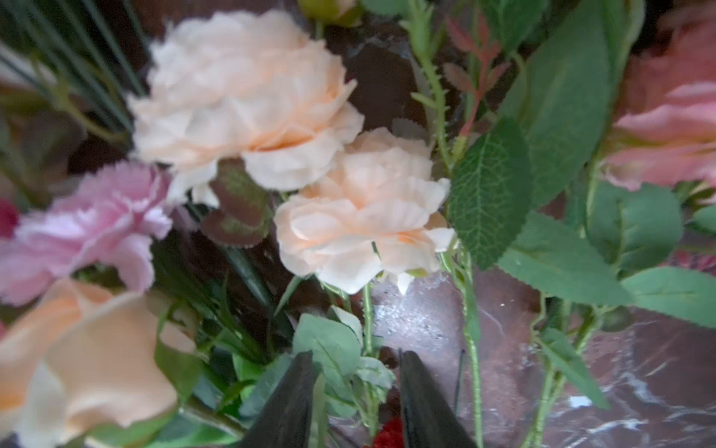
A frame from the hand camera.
**What's the distance to the thin leafy stem at pixel column 368, row 333 from the camera position? Roughly is fine.**
around 14 cm

**Tell me the distance between the thin leafy stem at pixel column 368, row 333 and the point at column 302, row 169. Roughly is fine.**
around 10 cm

**Judging from the image, how far is the point at column 407, row 307 from the point at column 244, row 280? Roughly is fine.**
around 10 cm

**So is the point at column 244, row 280 further from the camera than 10 cm, would you say? Answer yes or no.**
yes

**Looking at this photo, is the point at column 302, row 169 or the point at column 349, row 291 farther from where the picture was taken?**
the point at column 349, row 291

**Depth to the point at column 324, row 199, please. Roughly is fine.**
around 8 cm

